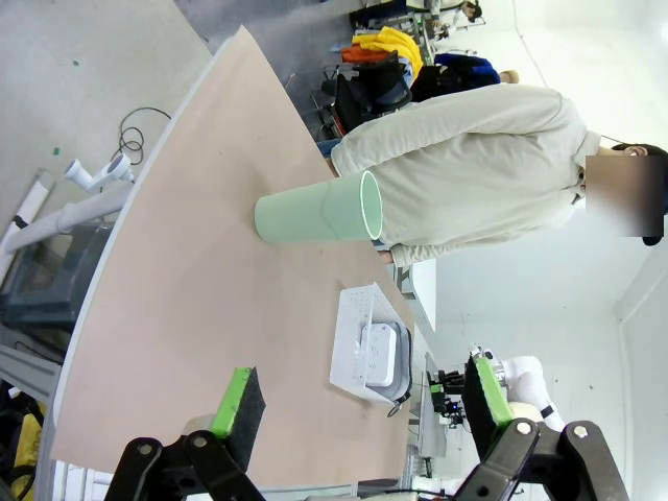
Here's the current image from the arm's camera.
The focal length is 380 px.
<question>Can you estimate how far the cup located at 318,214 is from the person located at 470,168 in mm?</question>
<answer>522</answer>
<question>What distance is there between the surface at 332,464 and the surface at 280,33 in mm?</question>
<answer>2825</answer>
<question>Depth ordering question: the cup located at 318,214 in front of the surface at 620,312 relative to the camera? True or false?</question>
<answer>True.</answer>
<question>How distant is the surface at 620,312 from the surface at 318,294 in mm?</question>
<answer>3278</answer>
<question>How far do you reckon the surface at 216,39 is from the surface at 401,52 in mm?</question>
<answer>1488</answer>
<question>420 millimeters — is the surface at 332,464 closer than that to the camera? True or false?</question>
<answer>False.</answer>
